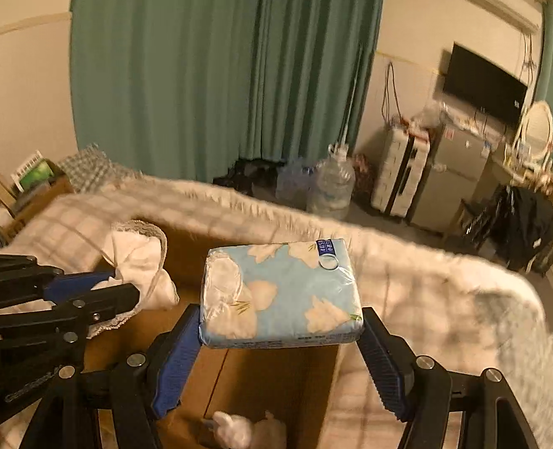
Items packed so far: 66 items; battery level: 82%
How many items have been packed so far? So far, 66 items have been packed.
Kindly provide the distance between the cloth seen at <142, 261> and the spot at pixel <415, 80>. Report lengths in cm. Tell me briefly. Looks like 210.2cm.
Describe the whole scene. Two black robot grippers are working over an open cardboard box on a bed with a pale checked cover, one holding a flowered pack and the other a white cloth with a lacy edge. Behind the bed are green curtains, a large clear water bottle and a light-coloured suitcase. On the right, a dark screen is mounted on the wall above a small grey cabinet or fridge.
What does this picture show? A black gripper holds a light-blue flowered pack above an open cardboard box on a bed, while another robot arm on the left holds a white cloth.
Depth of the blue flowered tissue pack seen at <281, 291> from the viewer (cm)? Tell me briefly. Approximately 11.1cm.
